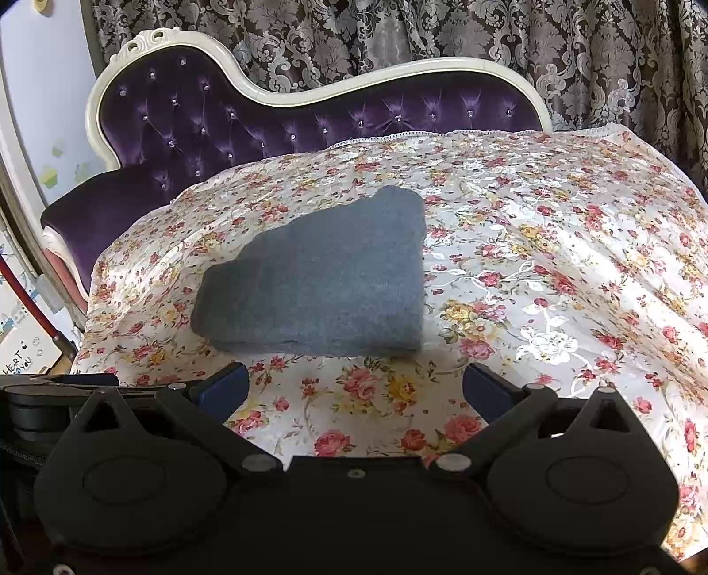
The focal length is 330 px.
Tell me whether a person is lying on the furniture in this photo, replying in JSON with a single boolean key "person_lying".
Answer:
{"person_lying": false}
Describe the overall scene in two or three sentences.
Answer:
A black gripper with two dark blue pads reaches toward a folded grey cloth lying on a cream cover with red, pink and yellow flowers. The cover is draped over a piece of furniture with a tufted purple back and a curved cream frame. Behind it hang shiny, ornately patterned grey-brown curtains, and part of a pale wall or panel shows at the left.
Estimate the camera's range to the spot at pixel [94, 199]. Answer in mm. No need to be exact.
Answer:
Depth: 604 mm.
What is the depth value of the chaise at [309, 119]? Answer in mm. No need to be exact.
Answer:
It's about 776 mm away.
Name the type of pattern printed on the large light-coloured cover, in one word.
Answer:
Floral
